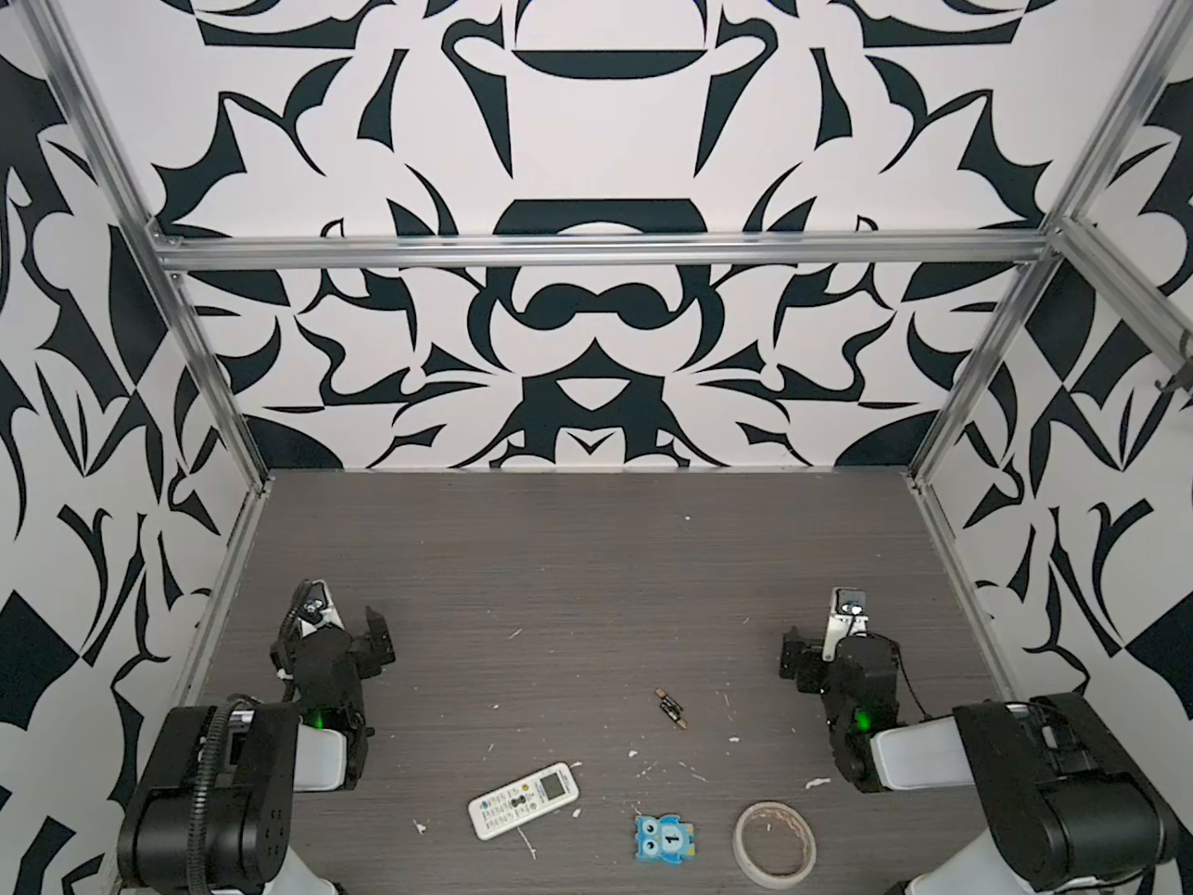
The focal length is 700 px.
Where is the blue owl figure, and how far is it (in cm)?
(670, 837), 82.8 cm
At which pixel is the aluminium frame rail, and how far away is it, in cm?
(381, 245), 96.0 cm
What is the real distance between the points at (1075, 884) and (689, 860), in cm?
42.3
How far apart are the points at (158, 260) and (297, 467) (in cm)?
40.8
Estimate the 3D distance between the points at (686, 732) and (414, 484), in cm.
61.5
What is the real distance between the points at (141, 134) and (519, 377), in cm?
57.1
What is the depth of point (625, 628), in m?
1.028
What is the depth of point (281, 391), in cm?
113.1
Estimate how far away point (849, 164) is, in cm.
87.8
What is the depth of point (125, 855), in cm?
45.4
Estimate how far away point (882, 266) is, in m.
0.982
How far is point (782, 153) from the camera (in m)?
0.870
